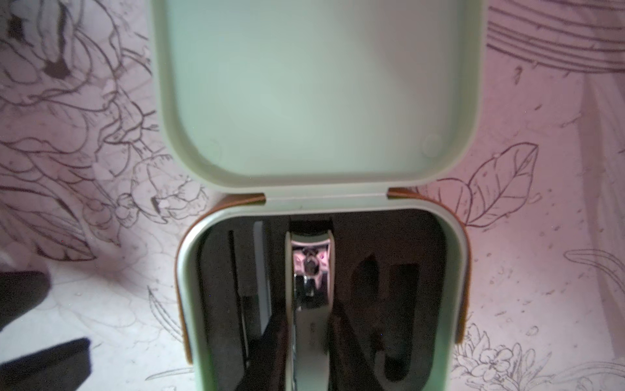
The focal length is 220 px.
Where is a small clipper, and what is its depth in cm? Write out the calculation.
Position in the image: (309, 250)
Edge pixels: (287, 310), (331, 310)
Size in the image = 331 - 287 = 44 px
True size: about 1.6 cm
Depth = focal length * true size / size in the image = 220 * 1.6 / 44 = 8.0 cm
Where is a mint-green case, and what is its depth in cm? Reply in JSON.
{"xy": [320, 101], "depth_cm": 8.1}
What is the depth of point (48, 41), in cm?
7.7
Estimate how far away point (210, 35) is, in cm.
7.8
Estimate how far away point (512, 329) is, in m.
0.12
